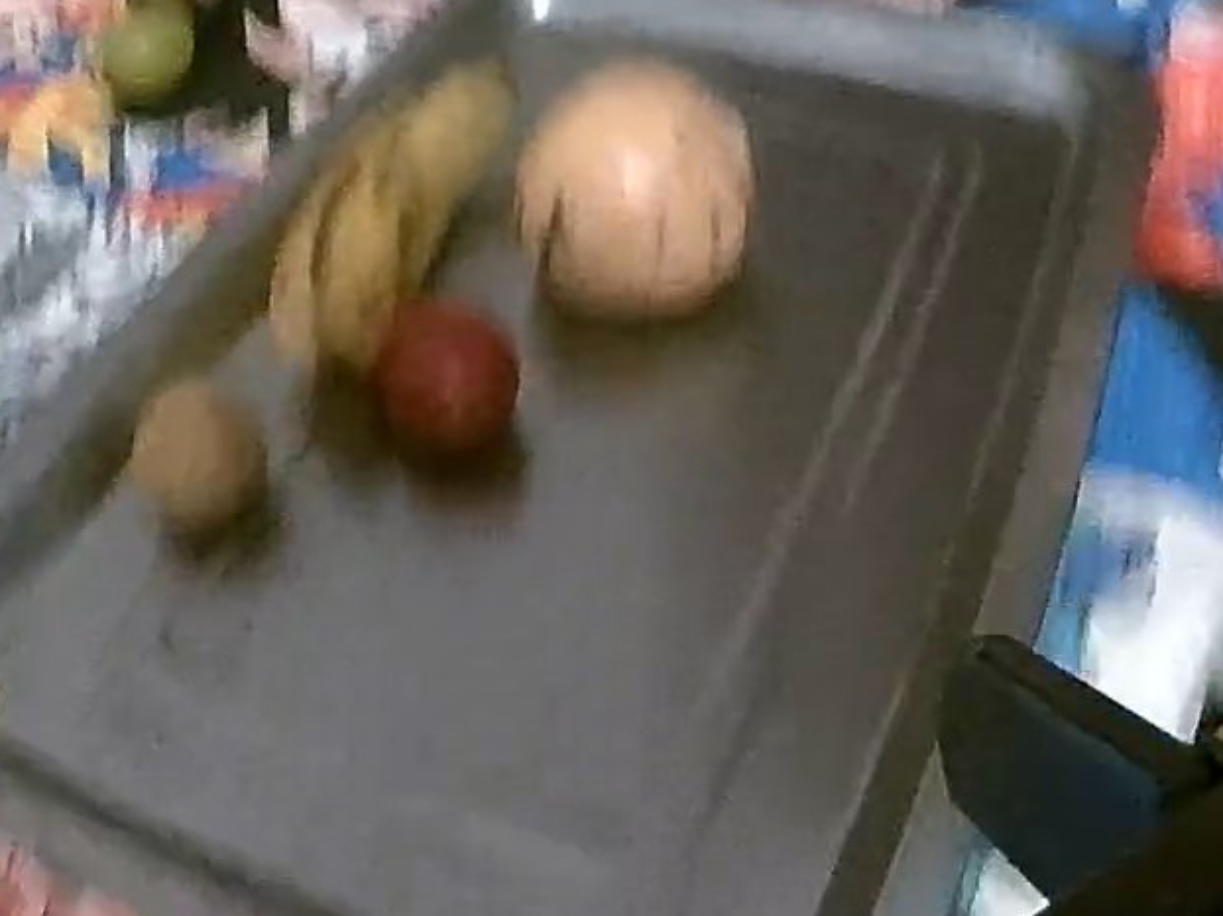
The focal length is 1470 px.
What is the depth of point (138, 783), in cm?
25.3
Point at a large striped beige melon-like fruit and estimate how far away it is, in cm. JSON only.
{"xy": [632, 191], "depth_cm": 30.8}
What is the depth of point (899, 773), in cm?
23.7
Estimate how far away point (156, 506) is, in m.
0.293
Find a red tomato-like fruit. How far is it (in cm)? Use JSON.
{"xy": [451, 378], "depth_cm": 29.6}
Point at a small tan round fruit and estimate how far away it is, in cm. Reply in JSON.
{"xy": [199, 457], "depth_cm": 28.8}
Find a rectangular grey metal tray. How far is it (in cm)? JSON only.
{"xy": [647, 712], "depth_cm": 25.7}
